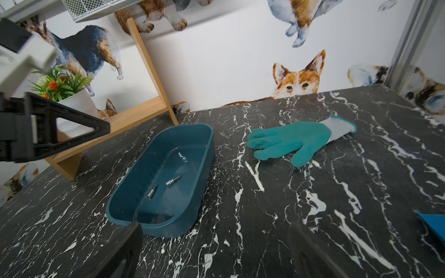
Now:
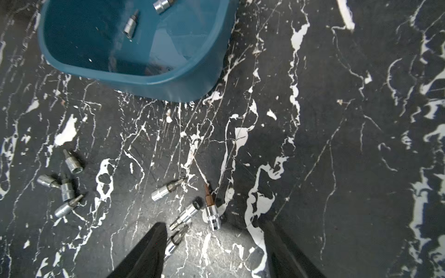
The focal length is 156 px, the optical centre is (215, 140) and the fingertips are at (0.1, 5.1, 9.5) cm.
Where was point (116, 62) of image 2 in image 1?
[137, 214]
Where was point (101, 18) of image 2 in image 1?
[136, 189]
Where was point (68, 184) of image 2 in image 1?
out of view
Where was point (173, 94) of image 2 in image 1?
[168, 232]
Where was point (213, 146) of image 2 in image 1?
[190, 270]
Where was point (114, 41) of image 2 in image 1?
[140, 201]
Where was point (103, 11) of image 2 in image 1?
[137, 186]
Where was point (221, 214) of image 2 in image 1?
out of view
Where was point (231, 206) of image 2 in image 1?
out of view
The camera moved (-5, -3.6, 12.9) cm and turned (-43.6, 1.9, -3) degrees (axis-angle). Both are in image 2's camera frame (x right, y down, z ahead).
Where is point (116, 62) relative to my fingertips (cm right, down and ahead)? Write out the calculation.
Same point in image 1: (137, 214)
Lens distortion: small, but non-square pixels can throw off triangulation
Depth by eye ≈ 19.0 cm
Right of the camera ≈ -12.2 cm
Down from the camera ≈ -8.9 cm
Offset = (right, down, depth) − fingertips = (-12.2, -8.9, 19.0) − (0.1, 5.1, 9.5) = (-12.3, -14.0, 9.5) cm
Would the fingertips close on that exact spot? no
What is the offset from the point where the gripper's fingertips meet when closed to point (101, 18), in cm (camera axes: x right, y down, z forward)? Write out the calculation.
Same point in image 1: (136, 189)
Lens distortion: small, but non-square pixels can throw off triangulation
Depth by eye ≈ 17.7 cm
Right of the camera ≈ -13.0 cm
Down from the camera ≈ -13.0 cm
Offset = (right, down, depth) − fingertips = (-13.0, -13.0, 17.7) − (0.1, 5.1, 9.5) = (-13.1, -18.1, 8.2) cm
Would the fingertips close on that exact spot? no
